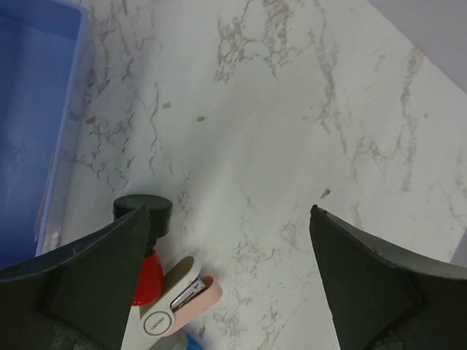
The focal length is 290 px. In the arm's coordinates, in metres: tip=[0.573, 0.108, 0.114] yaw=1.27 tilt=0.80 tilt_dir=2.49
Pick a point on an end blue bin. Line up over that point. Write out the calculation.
End blue bin: at (46, 43)
Where the gripper would land: (191, 187)
Gap right in the image ≈ -0.097 m
Gap up in the image ≈ 0.103 m
Image right, in the arm's axes = (cos(yaw), sin(yaw)) = (cos(1.27), sin(1.27)) = (0.296, 0.955)
Image up, in the arm's axes = (-sin(yaw), cos(yaw)) = (-0.955, 0.296)
Move = gap right × image right + gap up × image up = -0.097 × (0.296, 0.955) + 0.103 × (-0.955, 0.296) = (-0.127, -0.062) m
Goal = tip + move = (0.573, 0.108) + (-0.127, -0.062) = (0.446, 0.046) m
Distance to move = √((-0.127)² + (-0.062)²) = 0.141 m
Lined up already (within 0.02 m)? 0.141 ≥ 0.02, so no
